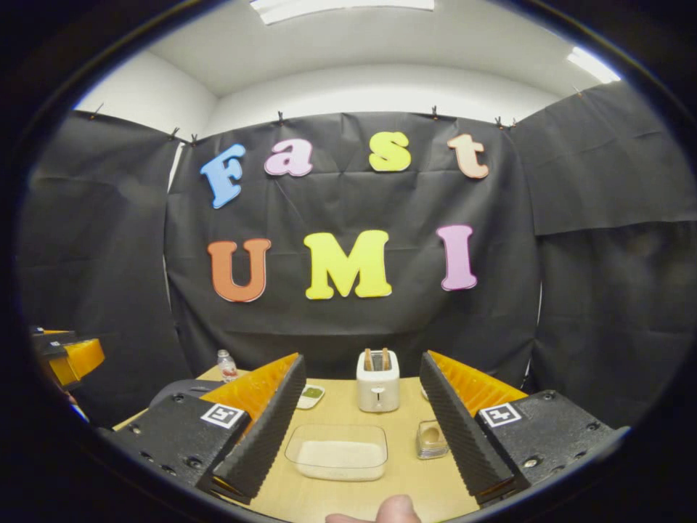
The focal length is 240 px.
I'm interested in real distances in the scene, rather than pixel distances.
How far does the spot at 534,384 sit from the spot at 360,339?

97 centimeters

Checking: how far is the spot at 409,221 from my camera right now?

98 centimeters

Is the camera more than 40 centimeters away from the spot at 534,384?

yes

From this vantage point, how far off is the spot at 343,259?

98 centimeters

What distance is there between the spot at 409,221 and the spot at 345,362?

75 centimeters

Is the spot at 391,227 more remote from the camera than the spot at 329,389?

yes

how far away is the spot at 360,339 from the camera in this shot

92 centimeters

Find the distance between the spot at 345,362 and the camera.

92 centimeters

